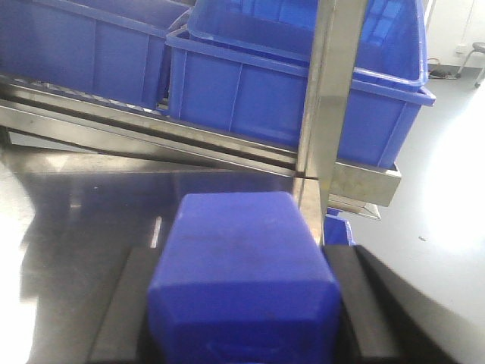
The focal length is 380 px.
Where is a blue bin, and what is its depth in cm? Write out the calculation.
Location: (243, 291)
Edge pixels: (153, 278), (333, 278)
Size in pixels = 333 - 153 = 180 px
True size ~ 3.9 cm
Distance from the camera = focal length * true size / size in pixels = 380 * 3.9 / 180 = 8.2 cm
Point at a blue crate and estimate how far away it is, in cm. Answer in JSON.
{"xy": [101, 48], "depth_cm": 73.9}
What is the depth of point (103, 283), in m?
0.10
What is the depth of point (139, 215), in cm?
54.7
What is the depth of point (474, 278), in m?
1.75
